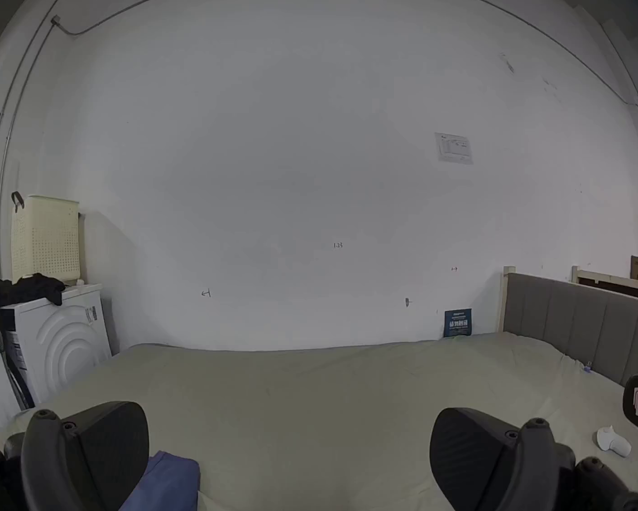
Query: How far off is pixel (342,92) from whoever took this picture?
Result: 115.8 centimetres
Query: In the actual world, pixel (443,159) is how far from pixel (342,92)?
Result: 60.4 centimetres
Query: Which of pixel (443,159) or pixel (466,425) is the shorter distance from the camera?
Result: pixel (466,425)
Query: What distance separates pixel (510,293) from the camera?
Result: 110.3 centimetres
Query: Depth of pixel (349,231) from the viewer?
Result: 117.2 centimetres
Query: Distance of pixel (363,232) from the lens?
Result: 117.5 centimetres
